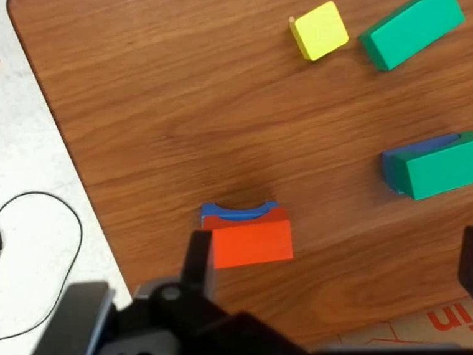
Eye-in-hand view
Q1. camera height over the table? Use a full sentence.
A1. The lens's height over the table is 35.1 cm.

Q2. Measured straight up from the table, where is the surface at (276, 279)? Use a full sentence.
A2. The surface at (276, 279) is 0.0 cm above the table.

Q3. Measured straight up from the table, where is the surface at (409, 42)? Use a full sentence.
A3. The surface at (409, 42) is 2.6 cm above the table.

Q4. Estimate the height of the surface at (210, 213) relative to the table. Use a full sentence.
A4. Relative to the table, the height of the surface at (210, 213) is 1.8 cm.

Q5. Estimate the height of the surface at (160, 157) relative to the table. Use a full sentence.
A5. The surface at (160, 157) is 0.0 cm above the table.

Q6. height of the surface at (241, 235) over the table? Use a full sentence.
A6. Relative to the table, the height of the surface at (241, 235) is 4.0 cm.

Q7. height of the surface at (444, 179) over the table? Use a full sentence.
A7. The surface at (444, 179) is 5.9 cm above the table.

